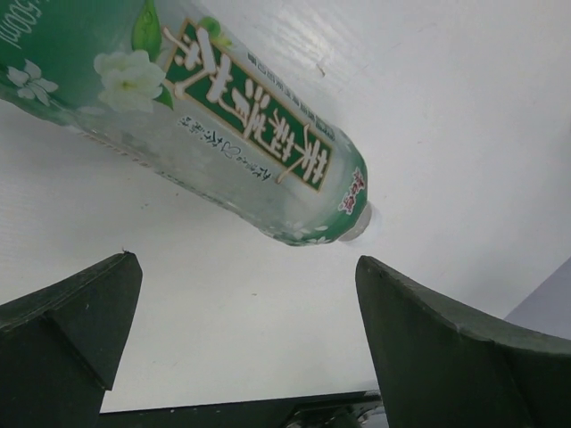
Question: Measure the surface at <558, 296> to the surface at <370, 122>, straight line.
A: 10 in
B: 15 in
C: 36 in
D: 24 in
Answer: D

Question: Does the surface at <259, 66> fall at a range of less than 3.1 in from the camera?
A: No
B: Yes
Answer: A

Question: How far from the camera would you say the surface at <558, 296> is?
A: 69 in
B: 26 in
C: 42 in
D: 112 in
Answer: B

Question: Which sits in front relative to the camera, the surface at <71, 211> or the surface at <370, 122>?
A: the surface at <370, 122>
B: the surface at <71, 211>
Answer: B

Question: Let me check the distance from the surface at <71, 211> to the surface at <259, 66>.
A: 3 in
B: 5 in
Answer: B

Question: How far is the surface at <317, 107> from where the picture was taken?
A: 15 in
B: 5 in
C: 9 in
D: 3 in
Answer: C

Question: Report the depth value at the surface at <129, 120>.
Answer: 5 in

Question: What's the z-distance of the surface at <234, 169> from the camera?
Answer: 6 in

